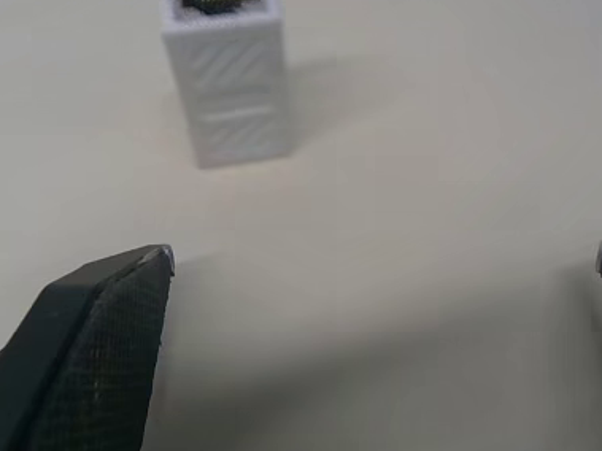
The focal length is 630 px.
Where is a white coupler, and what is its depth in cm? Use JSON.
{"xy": [226, 62], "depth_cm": 10.0}
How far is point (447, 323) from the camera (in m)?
0.100
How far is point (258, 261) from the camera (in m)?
0.106
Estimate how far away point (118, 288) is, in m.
0.078
